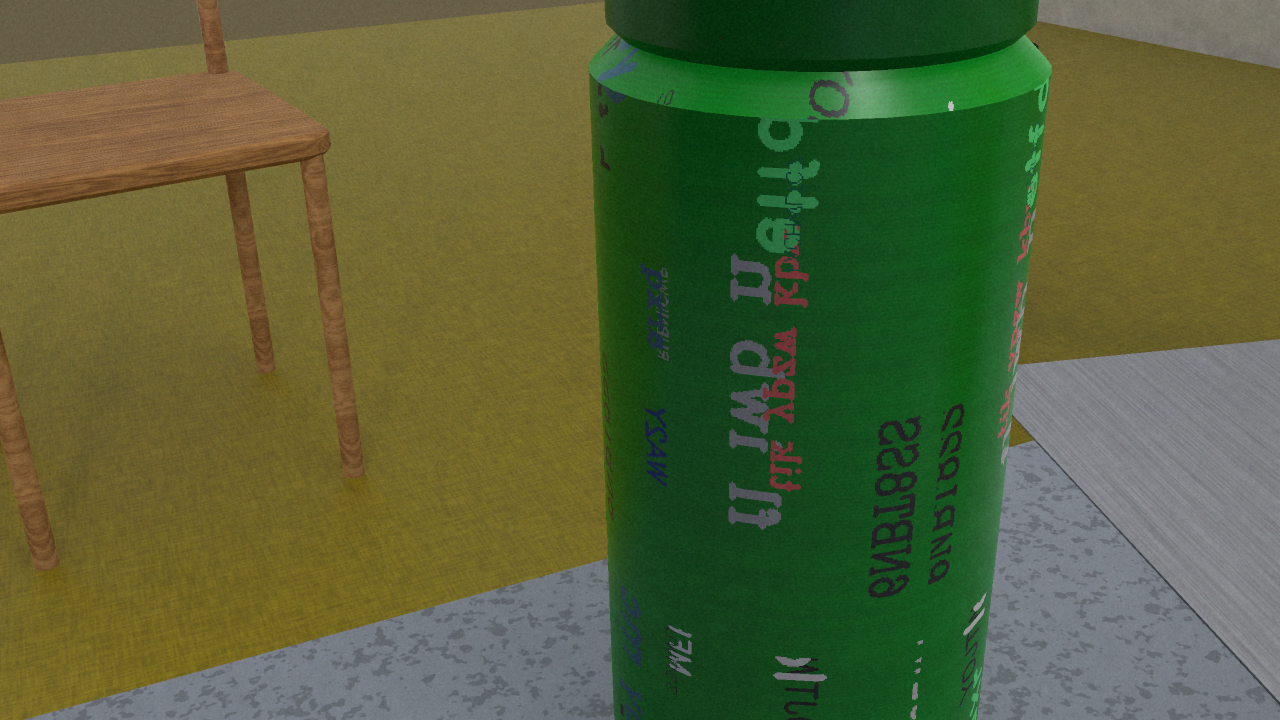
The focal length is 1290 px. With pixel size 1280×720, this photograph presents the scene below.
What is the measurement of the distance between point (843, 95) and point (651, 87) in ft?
0.088

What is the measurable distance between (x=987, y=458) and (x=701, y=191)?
2.53 inches

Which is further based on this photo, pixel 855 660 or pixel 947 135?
pixel 855 660

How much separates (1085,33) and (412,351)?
2.918 m

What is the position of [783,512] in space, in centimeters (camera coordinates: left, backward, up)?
(-2.1, -19.1, -2.3)

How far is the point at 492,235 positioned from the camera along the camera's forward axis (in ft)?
8.274

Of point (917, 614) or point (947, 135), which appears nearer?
point (947, 135)

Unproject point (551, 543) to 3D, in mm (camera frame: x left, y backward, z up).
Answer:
(106, -1539, -219)

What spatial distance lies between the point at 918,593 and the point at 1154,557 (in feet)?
0.414

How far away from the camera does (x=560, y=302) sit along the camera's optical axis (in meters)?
2.209

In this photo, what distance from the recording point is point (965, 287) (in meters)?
0.181

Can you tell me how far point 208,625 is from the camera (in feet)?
4.622

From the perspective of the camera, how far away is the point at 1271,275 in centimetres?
224.8

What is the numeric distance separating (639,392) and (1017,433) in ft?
5.398

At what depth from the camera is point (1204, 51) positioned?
381.3 centimetres

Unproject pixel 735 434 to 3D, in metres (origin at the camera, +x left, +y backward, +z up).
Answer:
(-0.014, -0.188, -0.011)

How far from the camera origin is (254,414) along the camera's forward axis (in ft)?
6.096

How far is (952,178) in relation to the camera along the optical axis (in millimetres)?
172

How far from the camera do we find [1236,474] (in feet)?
1.094

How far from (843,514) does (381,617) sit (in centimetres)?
129.0
